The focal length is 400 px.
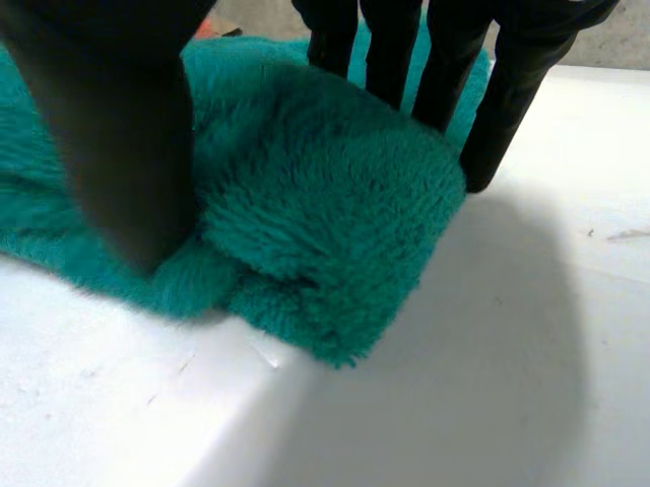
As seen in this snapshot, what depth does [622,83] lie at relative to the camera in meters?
0.392
